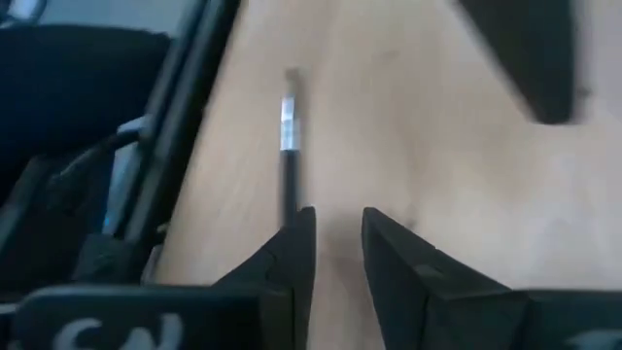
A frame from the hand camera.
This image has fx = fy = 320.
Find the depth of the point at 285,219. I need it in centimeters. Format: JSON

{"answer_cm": 12.0}

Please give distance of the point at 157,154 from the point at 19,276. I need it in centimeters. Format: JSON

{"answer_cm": 6.0}

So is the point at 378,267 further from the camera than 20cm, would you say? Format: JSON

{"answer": false}

